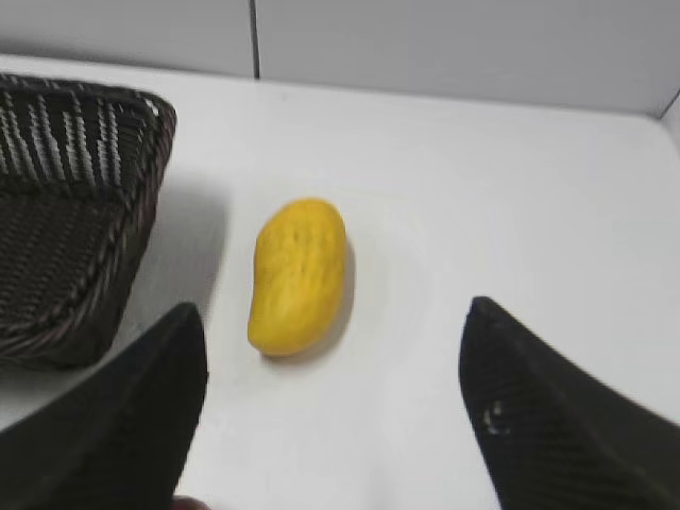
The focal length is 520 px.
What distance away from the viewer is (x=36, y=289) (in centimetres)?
35.3

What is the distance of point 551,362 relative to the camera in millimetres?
89

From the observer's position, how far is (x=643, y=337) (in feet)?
1.172

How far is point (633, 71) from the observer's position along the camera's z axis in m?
0.473

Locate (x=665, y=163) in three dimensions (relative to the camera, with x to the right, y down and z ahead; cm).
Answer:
(28.5, -6.4, 46.4)

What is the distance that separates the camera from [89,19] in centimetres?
48.0

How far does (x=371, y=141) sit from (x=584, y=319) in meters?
0.223

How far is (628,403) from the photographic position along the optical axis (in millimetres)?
78

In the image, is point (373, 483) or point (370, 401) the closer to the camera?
point (373, 483)

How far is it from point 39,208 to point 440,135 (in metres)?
0.331

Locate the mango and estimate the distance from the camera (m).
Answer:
(300,275), 0.315 m

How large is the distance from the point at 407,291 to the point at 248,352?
4.61 inches

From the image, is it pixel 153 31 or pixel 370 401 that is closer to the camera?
pixel 370 401

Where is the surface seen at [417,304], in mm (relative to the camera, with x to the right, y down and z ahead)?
(52, 48, 363)

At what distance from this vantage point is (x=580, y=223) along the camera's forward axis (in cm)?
41.5

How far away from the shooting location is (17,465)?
6.4 centimetres

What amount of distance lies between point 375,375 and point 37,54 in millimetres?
456

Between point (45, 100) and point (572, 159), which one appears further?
point (572, 159)
